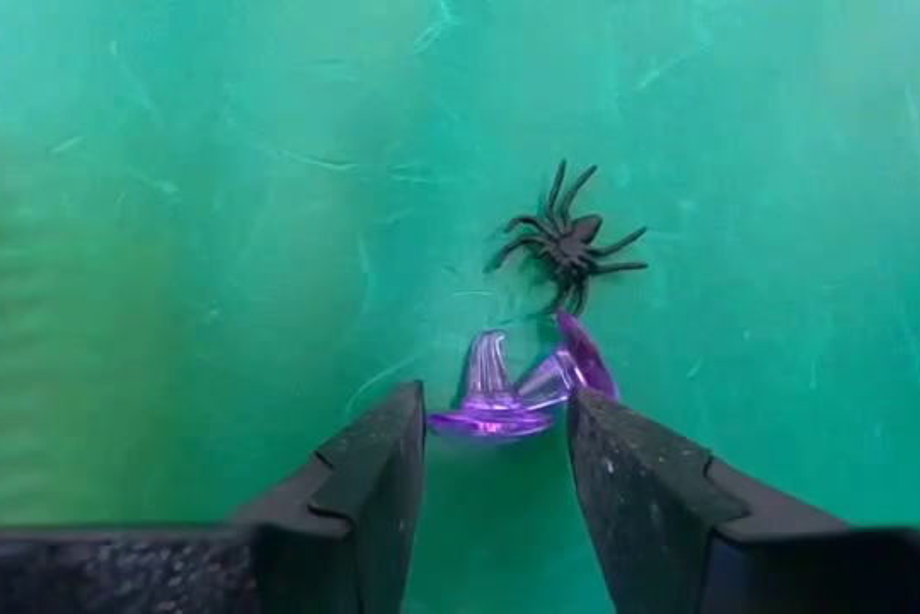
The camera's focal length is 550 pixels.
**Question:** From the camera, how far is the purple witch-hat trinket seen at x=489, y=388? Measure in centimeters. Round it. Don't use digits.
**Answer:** ten centimetres

